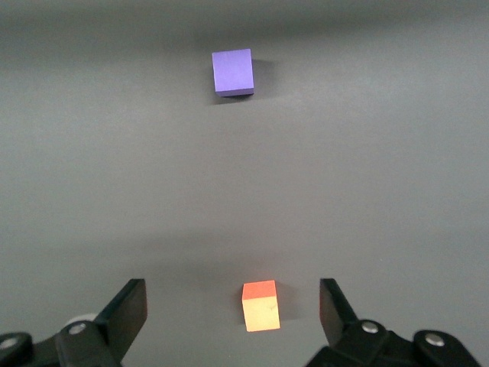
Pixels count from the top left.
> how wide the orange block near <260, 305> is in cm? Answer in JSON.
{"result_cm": 6.1}
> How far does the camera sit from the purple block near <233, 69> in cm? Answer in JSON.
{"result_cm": 45.7}
